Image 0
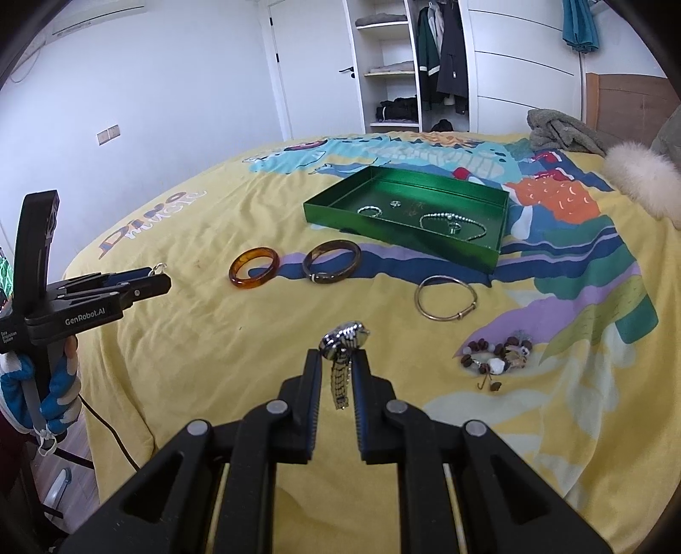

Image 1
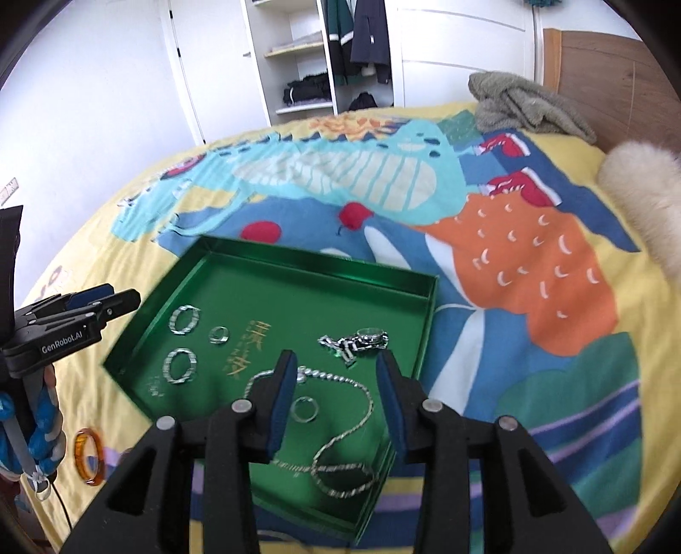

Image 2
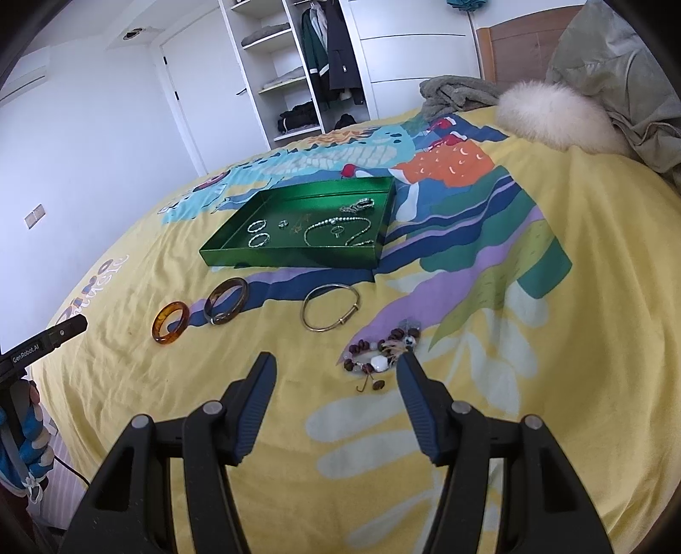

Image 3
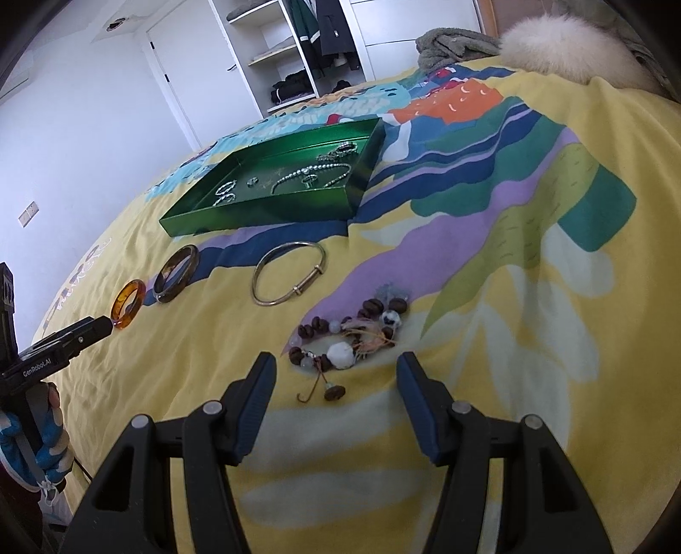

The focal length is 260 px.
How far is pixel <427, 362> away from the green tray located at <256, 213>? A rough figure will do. Around 22 cm, point to point.
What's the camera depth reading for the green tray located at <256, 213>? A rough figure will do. The depth is 26 cm.
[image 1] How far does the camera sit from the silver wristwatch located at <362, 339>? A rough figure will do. It's 21 cm away.
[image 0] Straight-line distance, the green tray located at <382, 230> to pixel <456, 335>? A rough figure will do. About 18 cm apart.
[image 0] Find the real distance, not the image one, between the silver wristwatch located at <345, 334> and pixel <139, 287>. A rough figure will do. Roughly 18 cm in a straight line.
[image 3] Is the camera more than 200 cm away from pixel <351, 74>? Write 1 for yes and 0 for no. 0
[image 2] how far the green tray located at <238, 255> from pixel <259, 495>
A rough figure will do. Roughly 32 cm.
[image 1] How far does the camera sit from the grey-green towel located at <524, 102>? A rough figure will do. I'd estimate 33 cm.
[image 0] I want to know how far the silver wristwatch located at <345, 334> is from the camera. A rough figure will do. The silver wristwatch located at <345, 334> sits about 11 cm away.
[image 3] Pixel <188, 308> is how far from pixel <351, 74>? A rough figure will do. They're about 185 cm apart.
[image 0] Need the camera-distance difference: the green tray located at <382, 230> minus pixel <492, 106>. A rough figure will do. Depth difference is -70 cm.
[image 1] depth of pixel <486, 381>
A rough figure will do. Depth: 17 cm.
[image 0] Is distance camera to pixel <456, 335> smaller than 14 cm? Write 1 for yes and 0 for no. 0
